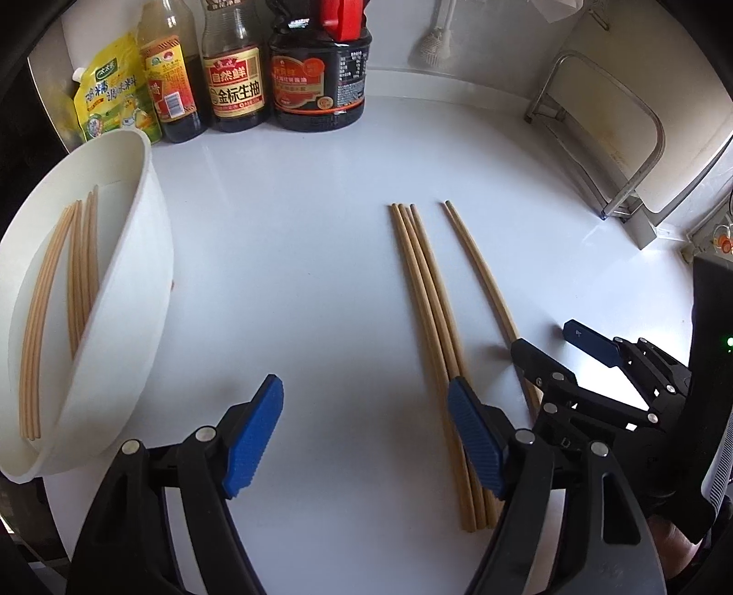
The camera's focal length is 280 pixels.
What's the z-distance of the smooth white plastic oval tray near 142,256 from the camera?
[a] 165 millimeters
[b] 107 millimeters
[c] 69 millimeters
b
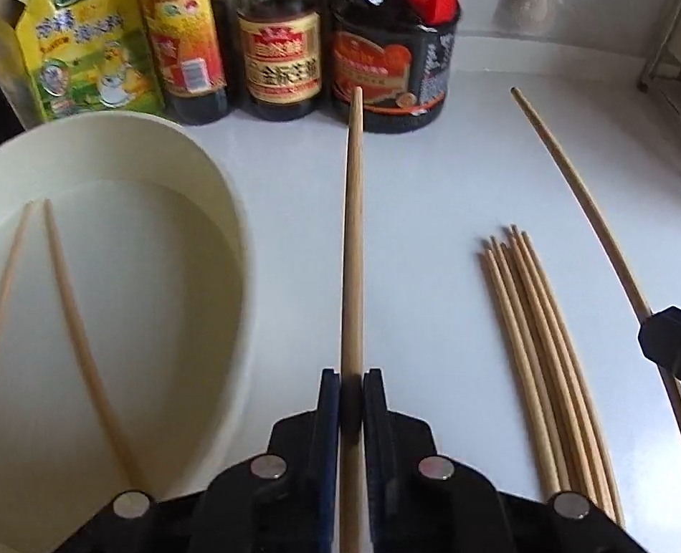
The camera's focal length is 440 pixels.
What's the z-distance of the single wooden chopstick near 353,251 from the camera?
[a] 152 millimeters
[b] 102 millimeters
a
